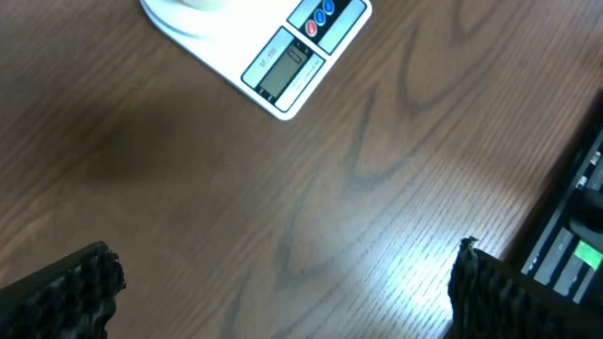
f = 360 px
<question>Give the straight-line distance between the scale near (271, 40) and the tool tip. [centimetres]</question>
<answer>approx. 27.8 centimetres</answer>
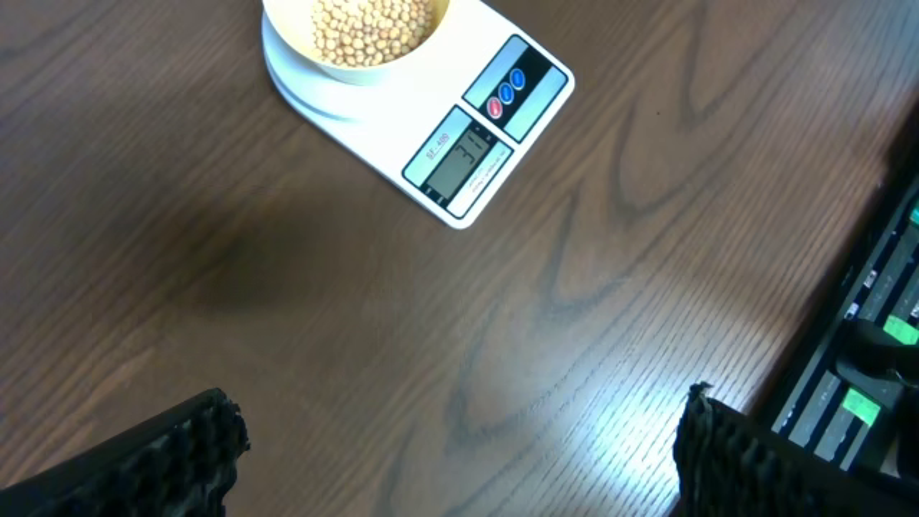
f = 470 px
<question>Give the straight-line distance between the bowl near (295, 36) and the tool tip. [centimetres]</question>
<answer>approx. 29.3 centimetres</answer>
